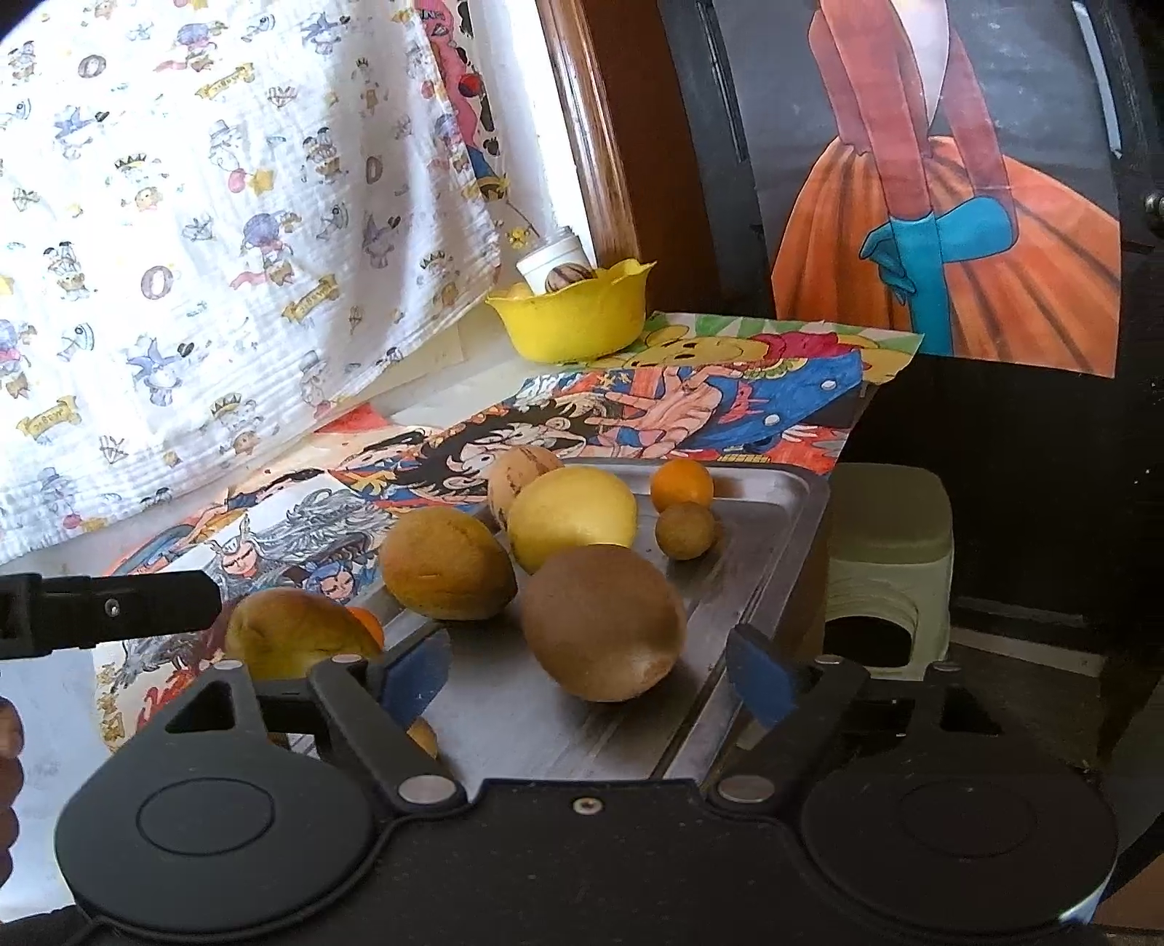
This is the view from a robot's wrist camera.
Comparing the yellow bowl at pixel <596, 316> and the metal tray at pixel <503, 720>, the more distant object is the yellow bowl.
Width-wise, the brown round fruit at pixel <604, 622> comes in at 52 millimeters.
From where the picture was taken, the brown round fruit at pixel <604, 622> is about 170 millimeters away.
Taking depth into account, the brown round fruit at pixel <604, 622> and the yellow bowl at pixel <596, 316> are 479 millimeters apart.
